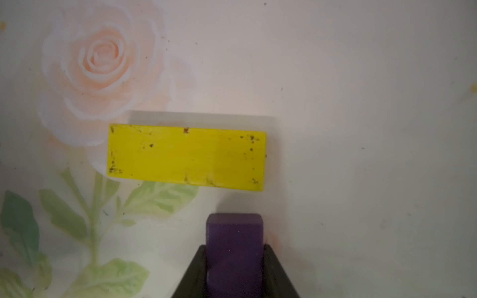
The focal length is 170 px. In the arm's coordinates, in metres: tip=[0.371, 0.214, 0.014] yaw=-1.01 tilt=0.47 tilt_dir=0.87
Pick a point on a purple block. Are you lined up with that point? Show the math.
Purple block: pixel (234, 247)
Where the gripper would land: (235, 250)
Gap right in the image ≈ 0.001 m
Gap up in the image ≈ 0.006 m
Image right, in the arm's axes = (cos(yaw), sin(yaw)) = (cos(-1.01), sin(-1.01)) = (0.532, -0.847)
Image up, in the arm's axes = (-sin(yaw), cos(yaw)) = (0.847, 0.532)
Move = gap right · image right + gap up · image up = 0.001 · (0.532, -0.847) + 0.006 · (0.847, 0.532) = (0.006, 0.002) m
Target = tip + move = (0.371, 0.214) + (0.006, 0.002) = (0.377, 0.216) m
Length of the move = √(0.006² + 0.002²) = 0.006 m
Lined up (within 0.02 m)? 0.006 < 0.02, so yes
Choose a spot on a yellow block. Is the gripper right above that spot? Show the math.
Yellow block: pixel (186, 157)
Where the gripper would land: (235, 250)
Gap right in the image ≈ -0.025 m
Gap up in the image ≈ 0.049 m
Image right, in the arm's axes = (cos(yaw), sin(yaw)) = (cos(-1.01), sin(-1.01)) = (0.532, -0.847)
Image up, in the arm's axes = (-sin(yaw), cos(yaw)) = (0.847, 0.532)
Move = gap right · image right + gap up · image up = -0.025 · (0.532, -0.847) + 0.049 · (0.847, 0.532) = (0.028, 0.047) m
Target = tip + move = (0.371, 0.214) + (0.028, 0.047) = (0.399, 0.261) m
Length of the move = √(0.028² + 0.047²) = 0.055 m
Lined up (within 0.02 m)? 0.055 ≥ 0.02, so no
